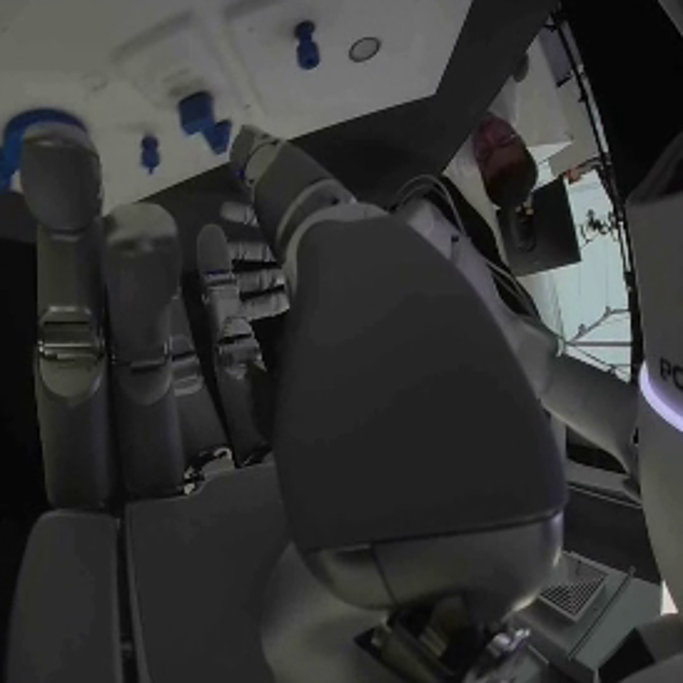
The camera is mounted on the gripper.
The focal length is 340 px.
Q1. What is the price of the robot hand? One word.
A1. Unknown

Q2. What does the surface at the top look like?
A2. A pale, smooth panel

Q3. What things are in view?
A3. A grey robotic hand, several small blue objects on a pale surface, a second robotic hand, cables, and part of a white robot body with a glowing ring.

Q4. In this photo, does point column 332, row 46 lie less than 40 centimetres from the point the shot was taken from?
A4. Yes

